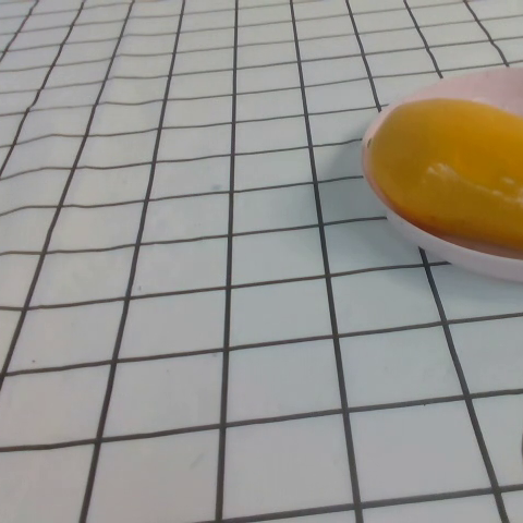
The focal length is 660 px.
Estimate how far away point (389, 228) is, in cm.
33.7
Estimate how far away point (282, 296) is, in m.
0.31
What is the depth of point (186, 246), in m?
0.34
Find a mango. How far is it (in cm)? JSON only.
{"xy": [466, 169], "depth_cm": 29.1}
